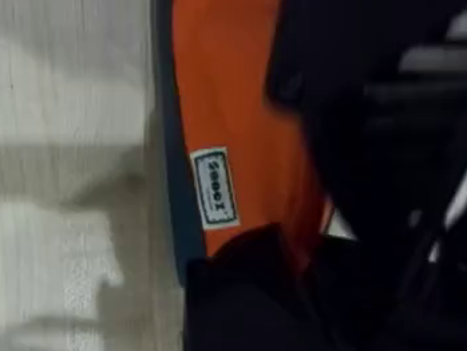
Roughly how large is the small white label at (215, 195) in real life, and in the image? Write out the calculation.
Actual size ≈ 3.4 cm
Opposite edges: (207, 149), (221, 228)
Size in pixels = √((221 − 207)² + (228 − 149)²) = 80 px
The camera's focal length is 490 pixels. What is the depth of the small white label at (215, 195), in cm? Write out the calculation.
Distance = focal length × actual size / size in pixels = 490 × 3.4 / 80 = 20.8 cm
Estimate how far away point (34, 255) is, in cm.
25.5
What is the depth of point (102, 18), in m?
0.264
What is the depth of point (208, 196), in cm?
20.7
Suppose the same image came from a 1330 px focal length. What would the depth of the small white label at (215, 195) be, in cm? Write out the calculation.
Distance = focal length × actual size / size in pixels = 1330 × 3.4 / 80 = 56.5 cm
